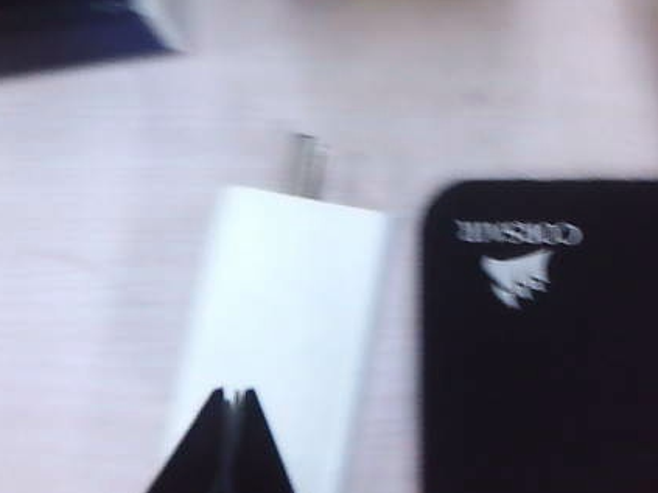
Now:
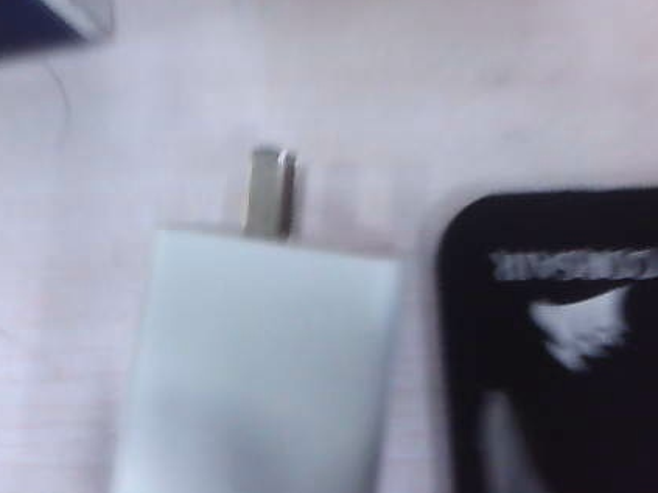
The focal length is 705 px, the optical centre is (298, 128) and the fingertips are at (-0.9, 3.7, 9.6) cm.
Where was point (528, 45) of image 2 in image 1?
[496, 75]
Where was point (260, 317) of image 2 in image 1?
[294, 245]
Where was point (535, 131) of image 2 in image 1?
[497, 136]
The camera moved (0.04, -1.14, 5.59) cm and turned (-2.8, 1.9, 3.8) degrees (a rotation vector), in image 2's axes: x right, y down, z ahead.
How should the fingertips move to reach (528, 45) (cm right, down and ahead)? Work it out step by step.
In image 1: (496, 75)
Lens distortion: small
Corrected for the turn = (496, 75) rotated by (2.8, -1.9, -3.8) degrees = (467, 29)
Disparity in x = 467 - 528 = -61 px
Pixels from centre = 467 - 298 = 169 px
Depth = (focal length * move right - pixels from centre * move ahead) / disparity = (705 * 0.04 - 169 * 5.59) / (-61) = (28.2 - 944.71) / (-61) = -916.51 / (-61) = 15.0 cm
Right of the camera = (x - centre x) * depth / focal length = (528 - 298) * 15.0 / 705 = 4.9 cm
Down from the camera = (y - centre y) * depth / focal length = (45 - 128) * 15.0 / 705 = -1.8 cm
From the fingertips = (right, down, depth) - fingertips = (4.9, -1.8, 15.0) - (-0.9, 3.7, 9.6) = (5.8, -5.5, 5.4) cm
If I closed now, would that point be between the fingertips? no
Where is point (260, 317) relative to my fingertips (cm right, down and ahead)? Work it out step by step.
In image 1: (294, 245)
Lens distortion: small
Corrected for the turn = (294, 245) rotated by (2.8, -1.9, -3.8) degrees = (277, 211)
Disparity in y = 211 - 317 = -106 px
Pixels from centre = 211 - 128 = 83 px
Depth = (focal length * move down - pixels from centre * move ahead) / disparity = (705 * (-1.14) - 83 * 5.59) / (-106) = (-803.7 - 463.97) / (-106) = -1267.67 / (-106) = 12.0 cm
Right of the camera = (x - centre x) * depth / focal length = (260 - 298) * 12.0 / 705 = -0.6 cm
Down from the camera = (y - centre y) * depth / focal length = (317 - 128) * 12.0 / 705 = 3.2 cm
From the fingertips = (right, down, depth) - fingertips = (-0.6, 3.2, 12.0) - (-0.9, 3.7, 9.6) = (0.3, -0.5, 2.4) cm
If I closed now, would that point be between the fingertips? no
